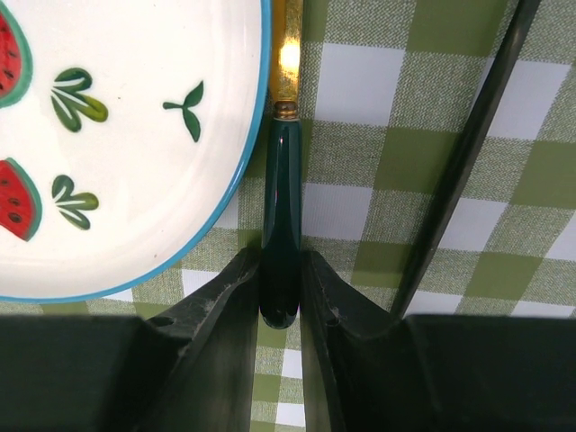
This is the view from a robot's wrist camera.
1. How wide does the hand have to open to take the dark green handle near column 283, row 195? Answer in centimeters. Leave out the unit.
1.3
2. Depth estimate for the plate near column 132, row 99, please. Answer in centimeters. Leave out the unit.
11.1
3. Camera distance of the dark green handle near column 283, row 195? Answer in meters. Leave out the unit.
0.115
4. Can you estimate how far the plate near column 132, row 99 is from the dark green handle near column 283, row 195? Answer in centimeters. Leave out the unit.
5.6
